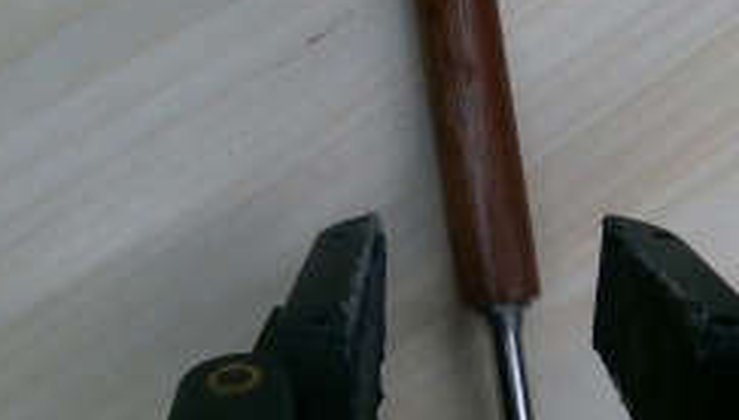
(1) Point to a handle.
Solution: <469, 92>
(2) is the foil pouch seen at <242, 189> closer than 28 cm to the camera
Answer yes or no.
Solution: not in this picture
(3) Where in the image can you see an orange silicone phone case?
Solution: not found
